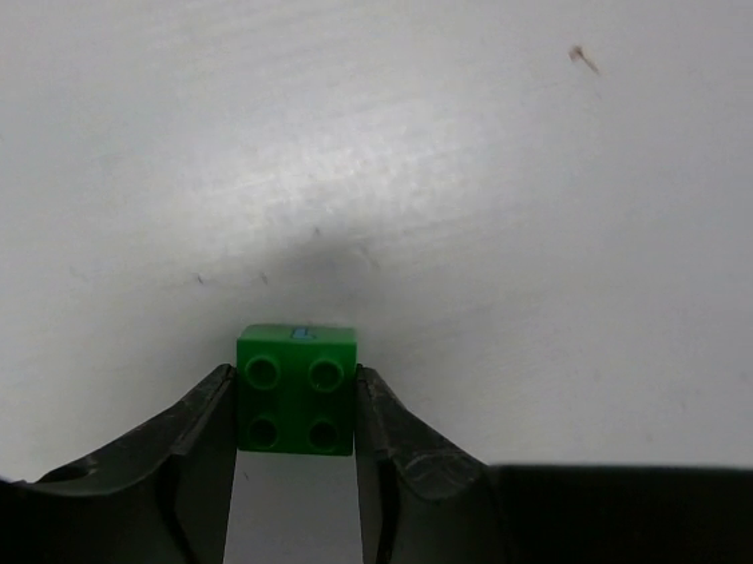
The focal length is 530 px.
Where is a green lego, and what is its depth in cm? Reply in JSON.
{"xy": [294, 369], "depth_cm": 13.5}
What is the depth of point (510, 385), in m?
0.16
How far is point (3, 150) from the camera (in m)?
0.15
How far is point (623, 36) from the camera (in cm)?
14.4
